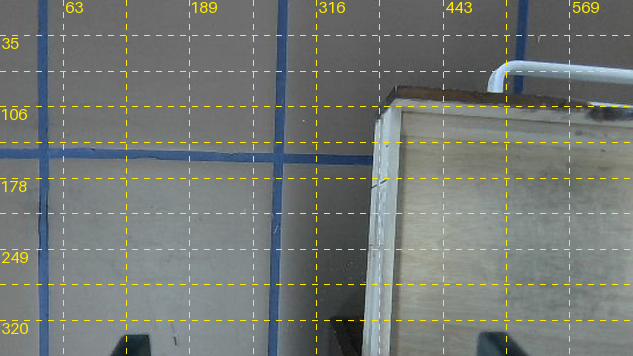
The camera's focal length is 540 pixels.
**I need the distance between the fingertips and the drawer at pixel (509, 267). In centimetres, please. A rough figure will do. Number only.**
33

